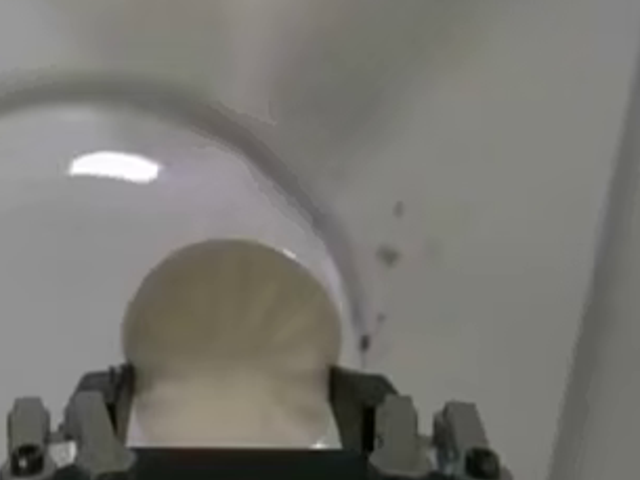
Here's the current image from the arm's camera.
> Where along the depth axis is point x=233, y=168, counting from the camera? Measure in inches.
15.0 in.
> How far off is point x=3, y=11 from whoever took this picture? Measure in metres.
0.346 m.
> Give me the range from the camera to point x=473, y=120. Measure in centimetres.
44.9 cm.
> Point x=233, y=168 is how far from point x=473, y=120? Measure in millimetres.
161 mm.
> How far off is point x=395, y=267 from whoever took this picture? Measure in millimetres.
438 mm.
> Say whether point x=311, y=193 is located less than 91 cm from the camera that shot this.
Yes.
